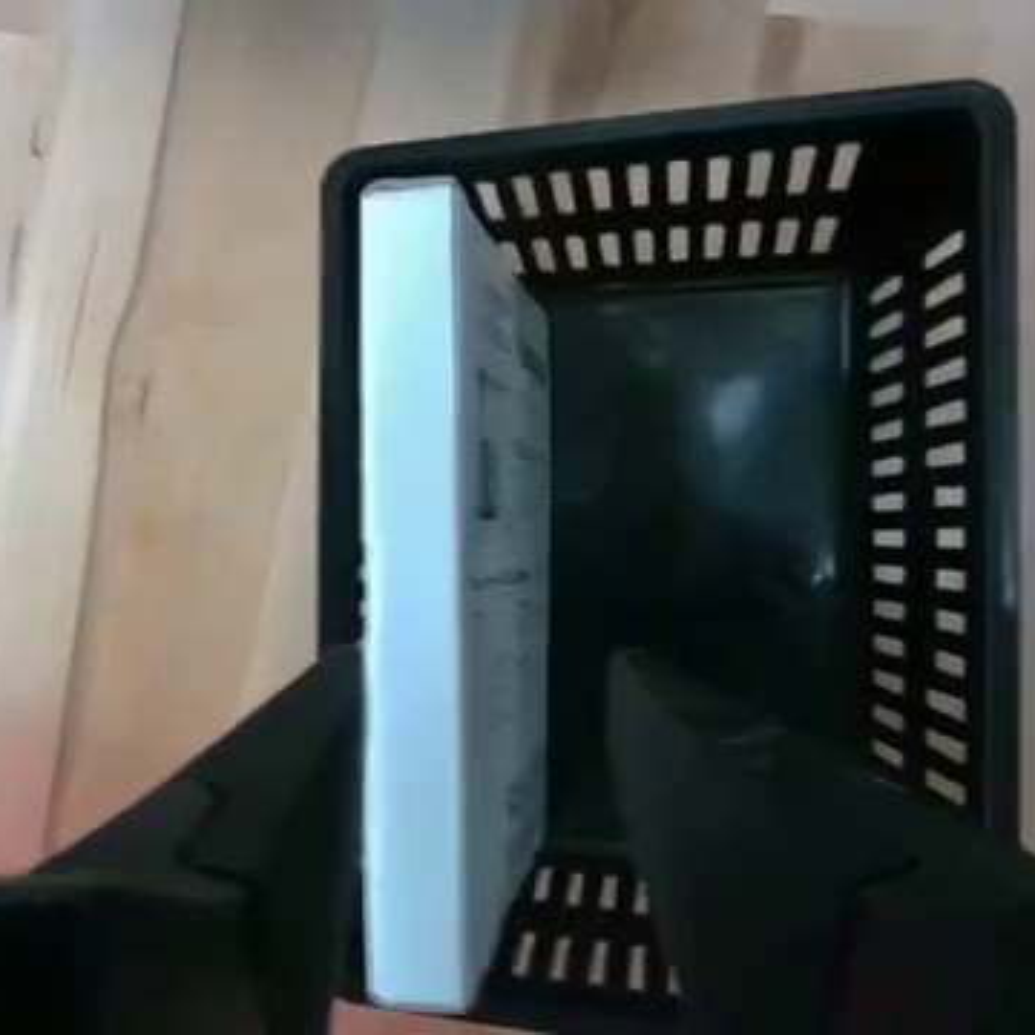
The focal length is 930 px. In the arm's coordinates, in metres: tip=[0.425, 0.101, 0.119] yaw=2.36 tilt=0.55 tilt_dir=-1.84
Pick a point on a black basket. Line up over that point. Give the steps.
Black basket: at (930, 432)
Where the gripper would land: (584, 666)
Offset right in the picture ≈ 0.065 m
Offset up in the picture ≈ 0.042 m
Picture right, in the arm's axes = (cos(yaw), sin(yaw)) = (cos(2.36), sin(2.36)) = (-0.710, 0.704)
Picture up, in the arm's axes = (-sin(yaw), cos(yaw)) = (-0.704, -0.710)
Move = offset right · picture right + offset up · picture up = 0.065 · (-0.710, 0.704) + 0.042 · (-0.704, -0.710) = (-0.076, 0.016) m
Goal = tip + move = (0.425, 0.101) + (-0.076, 0.016) = (0.349, 0.117) m
Length of the move = √((-0.076)² + 0.016²) = 0.078 m
Already lined up (within 0.02 m)? 0.078 ≥ 0.02, so no
